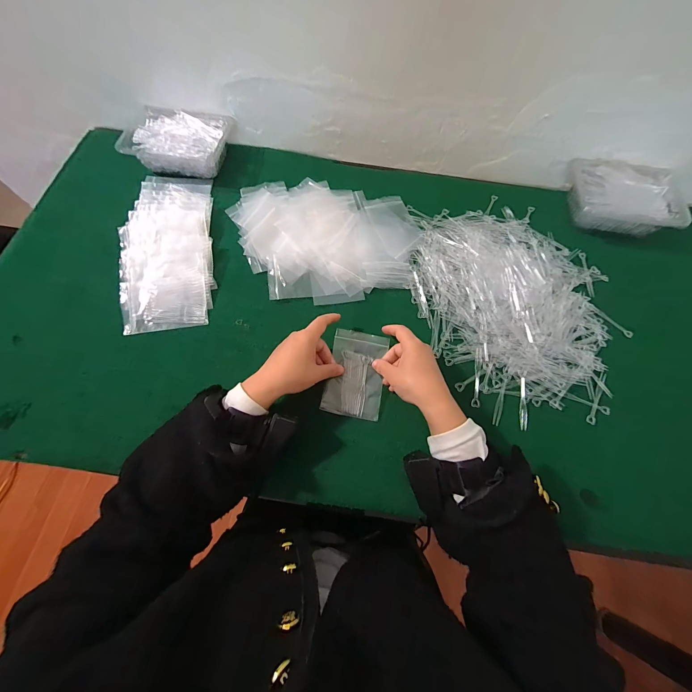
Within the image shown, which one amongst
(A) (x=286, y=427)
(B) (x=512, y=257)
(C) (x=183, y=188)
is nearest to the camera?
(A) (x=286, y=427)

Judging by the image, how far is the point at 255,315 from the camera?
46.4 cm

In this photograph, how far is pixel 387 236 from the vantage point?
1.695 feet

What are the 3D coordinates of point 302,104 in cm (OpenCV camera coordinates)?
(-7.6, -41.8, 52.0)

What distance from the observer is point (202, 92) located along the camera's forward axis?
0.645 metres

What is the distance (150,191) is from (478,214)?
0.587 metres

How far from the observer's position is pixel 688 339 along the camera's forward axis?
0.459 metres

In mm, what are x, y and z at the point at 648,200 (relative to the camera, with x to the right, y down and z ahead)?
(497, -239, 493)

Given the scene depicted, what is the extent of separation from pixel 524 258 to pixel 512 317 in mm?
110

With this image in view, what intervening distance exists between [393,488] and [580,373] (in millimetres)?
316

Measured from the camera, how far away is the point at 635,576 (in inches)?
40.16

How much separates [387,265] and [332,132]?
0.283m

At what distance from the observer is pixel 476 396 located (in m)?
0.425

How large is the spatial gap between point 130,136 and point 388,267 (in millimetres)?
502

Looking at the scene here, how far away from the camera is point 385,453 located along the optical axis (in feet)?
1.292

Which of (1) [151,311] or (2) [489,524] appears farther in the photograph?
(1) [151,311]

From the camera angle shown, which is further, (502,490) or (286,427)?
(286,427)

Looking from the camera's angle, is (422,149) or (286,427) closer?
(286,427)

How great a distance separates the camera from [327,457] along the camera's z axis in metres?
0.391

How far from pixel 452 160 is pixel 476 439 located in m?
0.520

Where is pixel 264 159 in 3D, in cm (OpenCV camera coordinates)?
(-16.0, -36.4, 58.6)

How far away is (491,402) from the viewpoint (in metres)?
0.425

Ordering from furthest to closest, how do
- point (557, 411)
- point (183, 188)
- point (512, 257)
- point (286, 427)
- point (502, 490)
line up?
point (183, 188) > point (512, 257) > point (557, 411) > point (286, 427) > point (502, 490)
